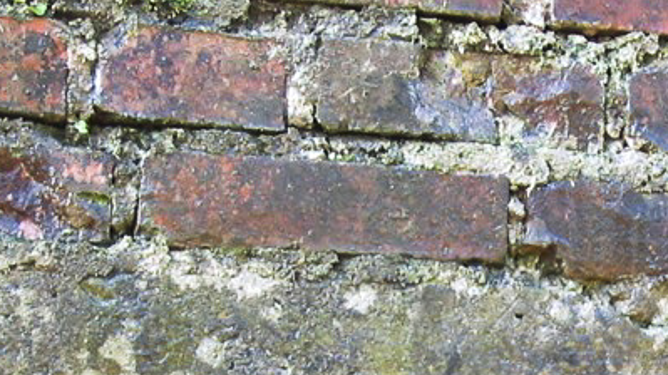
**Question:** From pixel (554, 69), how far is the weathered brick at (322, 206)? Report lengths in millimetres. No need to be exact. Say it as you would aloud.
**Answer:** One hundred sixty-eight millimetres.

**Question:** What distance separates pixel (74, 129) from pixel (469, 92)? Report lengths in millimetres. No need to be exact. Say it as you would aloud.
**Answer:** Two hundred thirty-four millimetres.

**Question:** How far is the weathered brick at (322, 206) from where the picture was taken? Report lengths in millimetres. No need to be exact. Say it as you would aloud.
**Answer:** One thousand one hundred thirty-one millimetres.

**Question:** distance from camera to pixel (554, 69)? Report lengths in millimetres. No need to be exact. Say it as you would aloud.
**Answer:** One thousand one hundred seventy-two millimetres.

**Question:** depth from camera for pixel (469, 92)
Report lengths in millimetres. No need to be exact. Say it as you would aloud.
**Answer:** One thousand one hundred sixty millimetres.

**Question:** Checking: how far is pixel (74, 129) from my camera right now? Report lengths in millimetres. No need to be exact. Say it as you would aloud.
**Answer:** One thousand one hundred nine millimetres.

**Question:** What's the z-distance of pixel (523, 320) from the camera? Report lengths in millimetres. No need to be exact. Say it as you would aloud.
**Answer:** One thousand one hundred fifty-eight millimetres.

